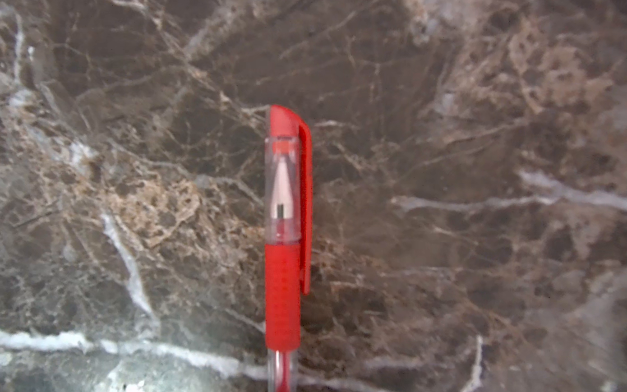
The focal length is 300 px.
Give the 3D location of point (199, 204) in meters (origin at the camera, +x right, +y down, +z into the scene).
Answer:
(-0.037, 0.003, 0.093)

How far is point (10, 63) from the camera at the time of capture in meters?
0.091

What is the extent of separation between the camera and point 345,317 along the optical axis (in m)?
0.095

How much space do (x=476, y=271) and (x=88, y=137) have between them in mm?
128

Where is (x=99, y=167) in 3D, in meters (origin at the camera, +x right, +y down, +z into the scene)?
(-0.069, -0.009, 0.092)

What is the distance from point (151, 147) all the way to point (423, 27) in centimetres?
8.9

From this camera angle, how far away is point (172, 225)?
0.303ft

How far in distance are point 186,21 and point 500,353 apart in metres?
0.137

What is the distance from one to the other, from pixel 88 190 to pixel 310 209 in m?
0.072

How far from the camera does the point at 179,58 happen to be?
94 mm

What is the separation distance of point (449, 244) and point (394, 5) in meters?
0.069

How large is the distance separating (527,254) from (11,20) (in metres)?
0.175

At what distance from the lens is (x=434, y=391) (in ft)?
0.317

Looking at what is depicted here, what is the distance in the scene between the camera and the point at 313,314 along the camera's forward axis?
95 mm

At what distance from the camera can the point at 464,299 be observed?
9.8 centimetres

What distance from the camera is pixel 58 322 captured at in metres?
0.089

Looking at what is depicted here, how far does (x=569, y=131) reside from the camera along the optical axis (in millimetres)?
100

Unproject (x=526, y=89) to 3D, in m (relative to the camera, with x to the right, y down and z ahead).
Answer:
(0.061, -0.028, 0.100)
